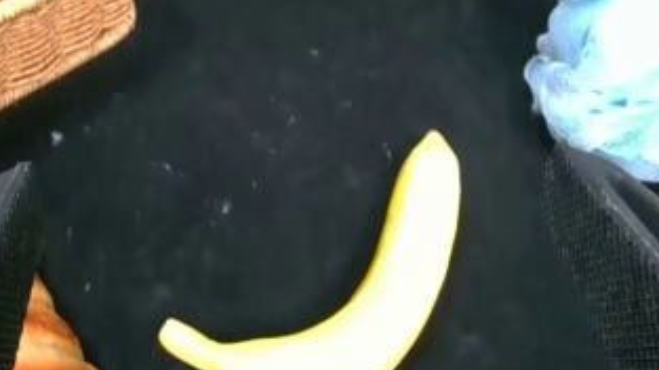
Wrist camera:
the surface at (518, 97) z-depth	43 cm
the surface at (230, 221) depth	34 cm
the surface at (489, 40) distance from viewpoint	45 cm
